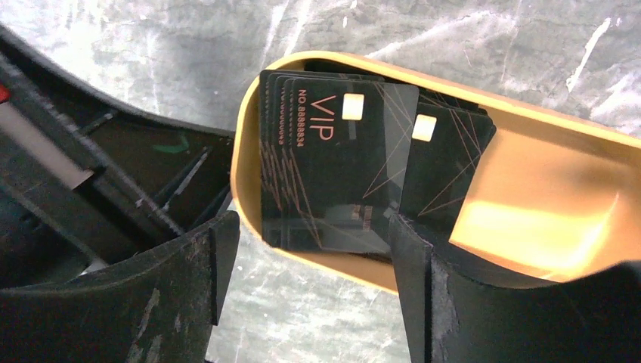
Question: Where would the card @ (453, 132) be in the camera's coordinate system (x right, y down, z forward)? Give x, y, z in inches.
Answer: [2.2, -0.8, 5.6]

